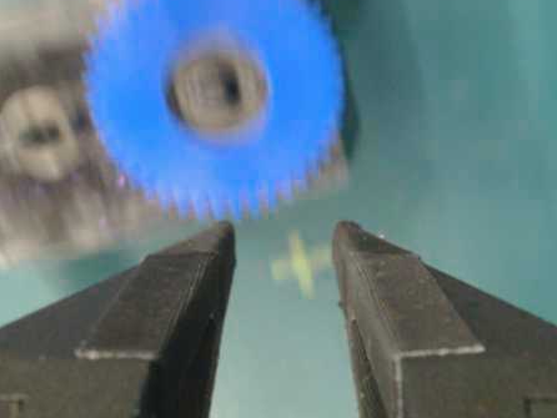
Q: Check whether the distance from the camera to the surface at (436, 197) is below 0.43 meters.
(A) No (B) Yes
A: (B) Yes
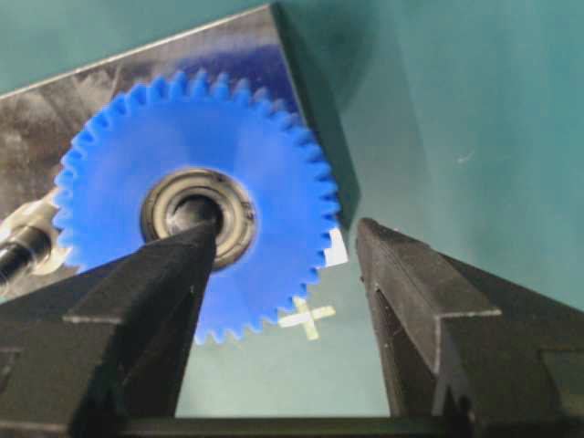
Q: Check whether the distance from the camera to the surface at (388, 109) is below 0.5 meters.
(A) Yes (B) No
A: (A) Yes
